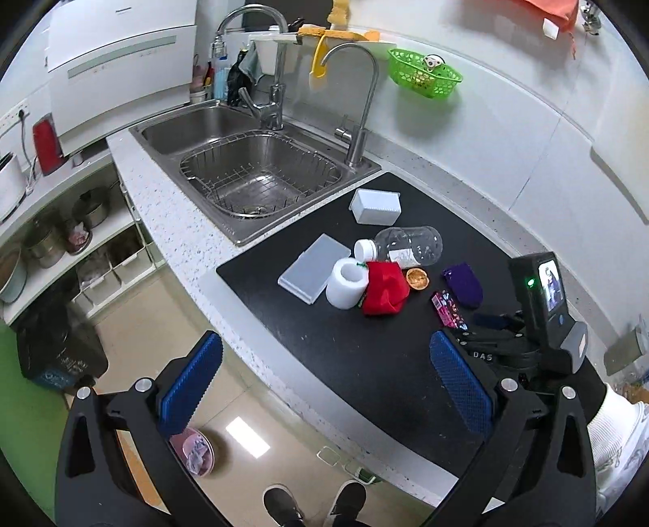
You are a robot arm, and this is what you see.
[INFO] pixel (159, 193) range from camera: 377 millimeters
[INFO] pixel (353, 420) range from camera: 213 millimeters
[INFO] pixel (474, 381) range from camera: 68 millimeters
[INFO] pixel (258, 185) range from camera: 668 millimeters
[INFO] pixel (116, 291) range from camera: 945 millimeters
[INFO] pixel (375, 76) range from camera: 379 millimeters
